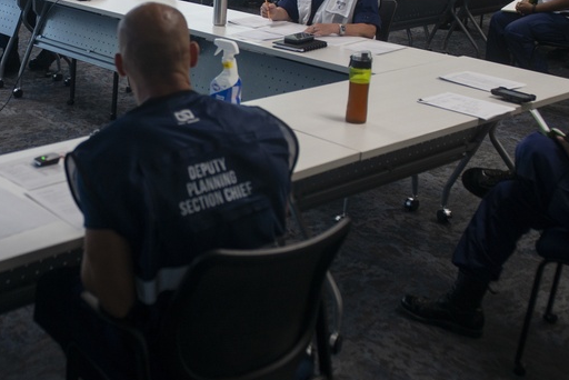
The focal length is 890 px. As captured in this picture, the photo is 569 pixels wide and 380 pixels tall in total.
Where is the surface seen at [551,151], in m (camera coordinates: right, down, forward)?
(0.78, -0.12, 2.69)

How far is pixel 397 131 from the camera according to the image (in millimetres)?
2818

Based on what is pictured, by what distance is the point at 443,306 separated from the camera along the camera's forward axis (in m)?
3.03

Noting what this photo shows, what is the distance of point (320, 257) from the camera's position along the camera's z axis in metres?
1.72

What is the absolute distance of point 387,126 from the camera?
9.41 feet

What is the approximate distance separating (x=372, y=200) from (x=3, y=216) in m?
2.31

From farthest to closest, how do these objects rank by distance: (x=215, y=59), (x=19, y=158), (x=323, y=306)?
(x=215, y=59), (x=19, y=158), (x=323, y=306)

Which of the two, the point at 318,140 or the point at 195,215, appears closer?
the point at 195,215

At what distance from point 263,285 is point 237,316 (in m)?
0.08

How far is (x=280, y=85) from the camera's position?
13.1 ft

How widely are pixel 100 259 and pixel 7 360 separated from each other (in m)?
1.20

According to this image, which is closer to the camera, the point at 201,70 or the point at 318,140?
the point at 318,140

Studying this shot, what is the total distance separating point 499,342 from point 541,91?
38.3 inches

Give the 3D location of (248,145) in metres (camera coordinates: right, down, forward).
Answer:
(-0.07, -0.09, 1.75)

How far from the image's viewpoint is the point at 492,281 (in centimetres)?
305

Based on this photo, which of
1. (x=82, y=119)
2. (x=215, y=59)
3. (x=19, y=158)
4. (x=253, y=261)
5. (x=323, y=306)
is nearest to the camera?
(x=253, y=261)

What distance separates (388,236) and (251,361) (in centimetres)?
202

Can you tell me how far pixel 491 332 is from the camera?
303 centimetres

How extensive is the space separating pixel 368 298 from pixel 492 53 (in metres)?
3.29

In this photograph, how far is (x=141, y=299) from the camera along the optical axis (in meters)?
1.73

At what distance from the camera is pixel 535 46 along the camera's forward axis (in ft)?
18.7

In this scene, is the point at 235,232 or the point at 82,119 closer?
the point at 235,232

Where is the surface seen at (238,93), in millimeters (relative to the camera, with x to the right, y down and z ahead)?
(-149, -310, 2864)
